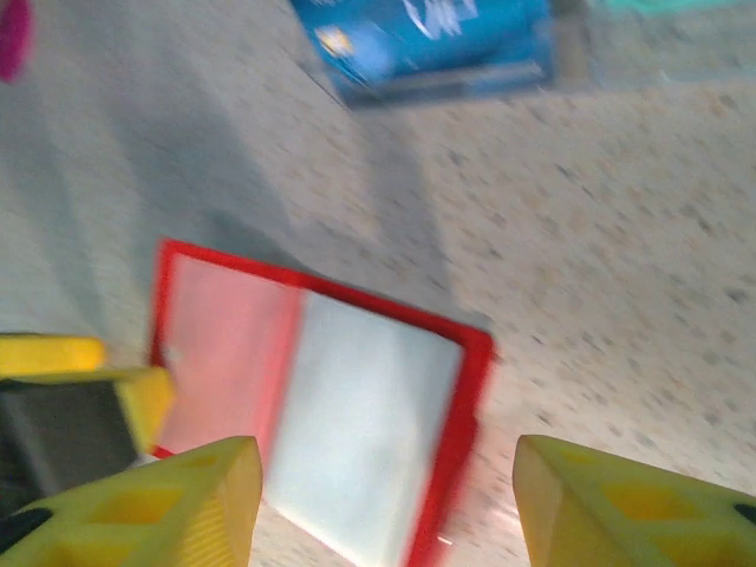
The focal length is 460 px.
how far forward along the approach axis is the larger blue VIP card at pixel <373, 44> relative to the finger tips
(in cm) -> 11.5
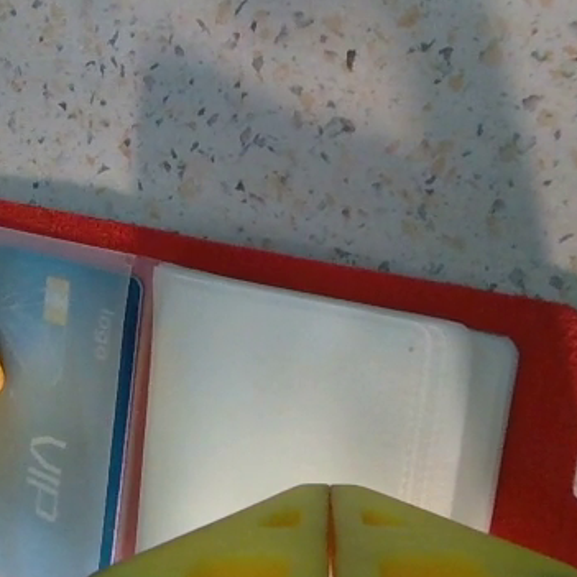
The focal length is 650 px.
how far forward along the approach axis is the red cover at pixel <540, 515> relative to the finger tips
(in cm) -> 0.7
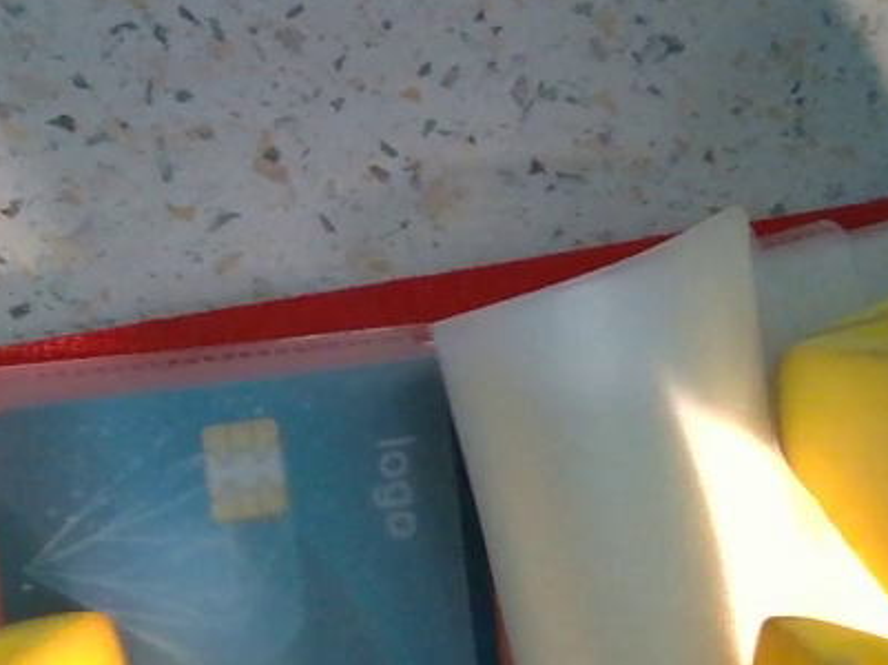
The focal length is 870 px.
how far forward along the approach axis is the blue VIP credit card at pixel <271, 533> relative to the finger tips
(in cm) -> 0.9
